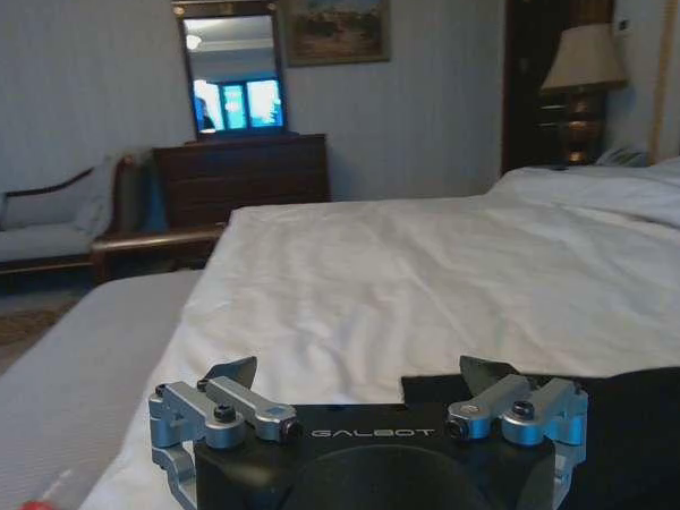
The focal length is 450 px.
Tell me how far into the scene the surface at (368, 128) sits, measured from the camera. 3618 millimeters
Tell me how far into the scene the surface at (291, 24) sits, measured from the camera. 3318 millimeters
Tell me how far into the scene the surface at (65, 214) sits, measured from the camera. 3213 millimeters
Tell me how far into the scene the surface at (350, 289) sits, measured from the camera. 783 millimeters
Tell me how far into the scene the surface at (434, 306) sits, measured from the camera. 678 millimeters
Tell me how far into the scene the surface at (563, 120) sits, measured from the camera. 2603 millimeters
